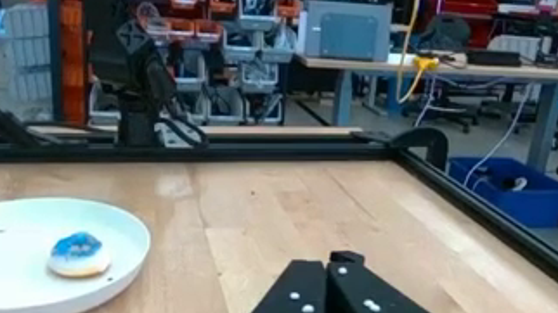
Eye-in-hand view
The side offset from the fingertips to the larger blue donut at <75, 246> works out to 167 mm to the left.
The distance between the lens and the larger blue donut at <75, 246> is 453 mm.
